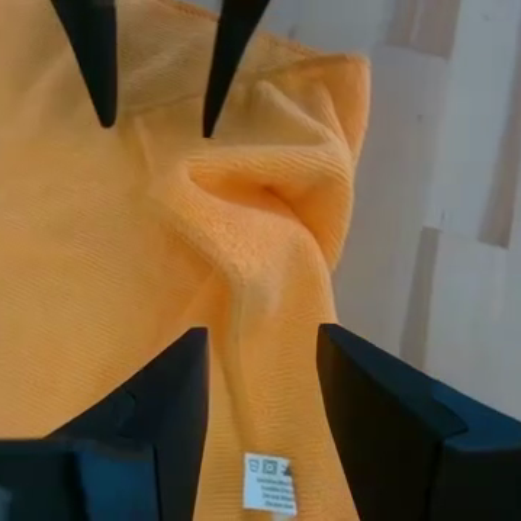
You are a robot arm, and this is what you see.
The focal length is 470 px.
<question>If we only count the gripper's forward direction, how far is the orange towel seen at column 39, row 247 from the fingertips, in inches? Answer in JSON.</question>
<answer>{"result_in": 4.6}</answer>
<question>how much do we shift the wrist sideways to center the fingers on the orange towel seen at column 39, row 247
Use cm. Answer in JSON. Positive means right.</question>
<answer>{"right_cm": -9.6}</answer>
